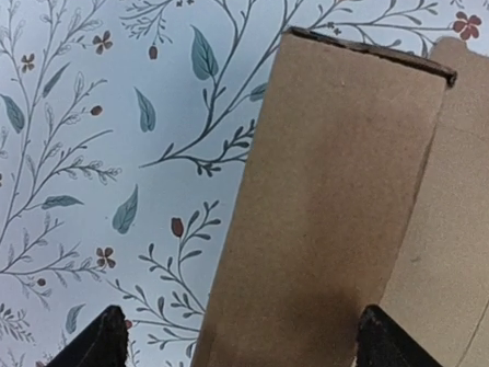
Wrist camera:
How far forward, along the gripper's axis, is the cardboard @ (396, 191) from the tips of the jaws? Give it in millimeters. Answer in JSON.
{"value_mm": 18}
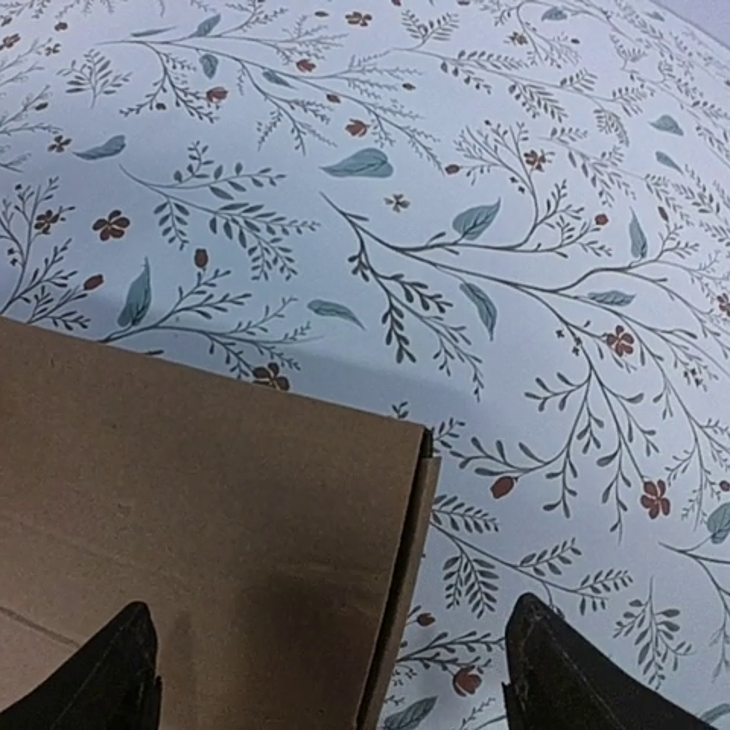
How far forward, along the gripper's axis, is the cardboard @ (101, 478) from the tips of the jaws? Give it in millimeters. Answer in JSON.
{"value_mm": 48}
